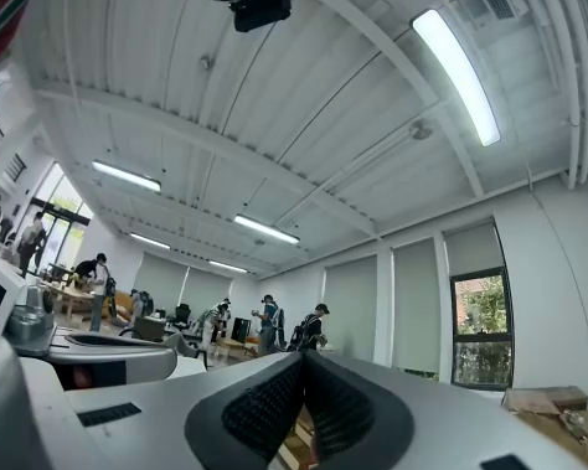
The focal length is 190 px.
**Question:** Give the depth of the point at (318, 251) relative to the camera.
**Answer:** I'd say 15.2ft.

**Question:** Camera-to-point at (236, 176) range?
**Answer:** 9.2ft, roughly.

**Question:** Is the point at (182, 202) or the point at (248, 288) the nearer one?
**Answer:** Going with the point at (182, 202).

